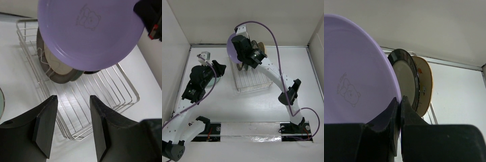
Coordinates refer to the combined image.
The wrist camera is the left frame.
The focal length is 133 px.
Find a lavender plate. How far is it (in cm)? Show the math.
Pixel: (90, 30)
Edge pixels: (41, 35), (140, 35)
Apparent size = 140 − 41 = 99 px
Actual size ≈ 17.9 cm
Depth = focal length × actual size ÷ apparent size = 133 × 17.9 ÷ 99 = 24.0 cm
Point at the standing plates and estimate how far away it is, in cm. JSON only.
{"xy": [58, 72], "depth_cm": 42.3}
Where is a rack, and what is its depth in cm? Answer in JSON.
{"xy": [111, 94], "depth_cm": 56.8}
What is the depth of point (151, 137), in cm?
3.2
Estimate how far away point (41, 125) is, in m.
0.086
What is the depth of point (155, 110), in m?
0.652
